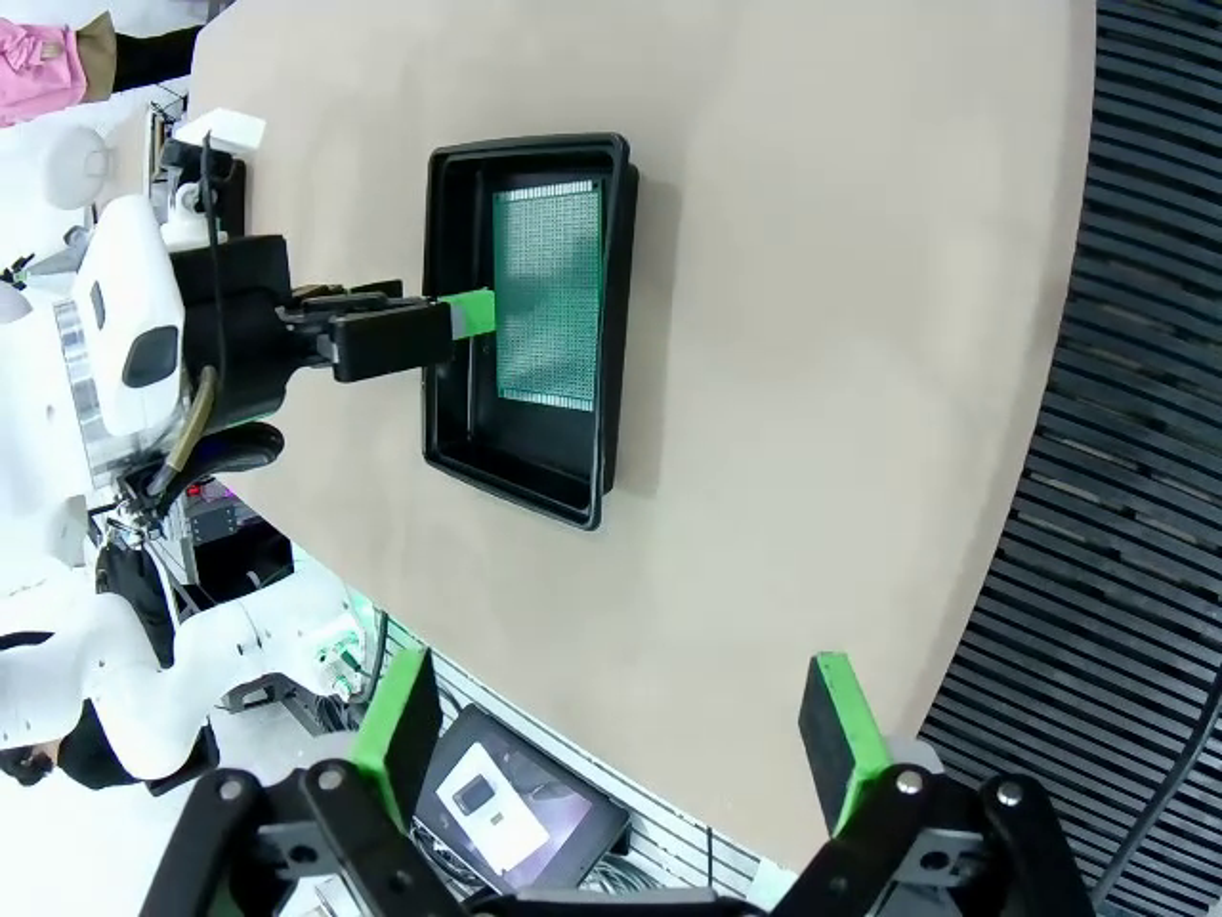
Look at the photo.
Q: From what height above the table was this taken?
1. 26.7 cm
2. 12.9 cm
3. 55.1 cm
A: 1.
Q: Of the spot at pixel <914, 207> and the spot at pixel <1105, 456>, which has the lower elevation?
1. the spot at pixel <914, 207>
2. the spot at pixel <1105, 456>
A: 1.
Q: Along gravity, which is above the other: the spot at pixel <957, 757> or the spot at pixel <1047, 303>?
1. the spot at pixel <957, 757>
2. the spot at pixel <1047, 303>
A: 1.
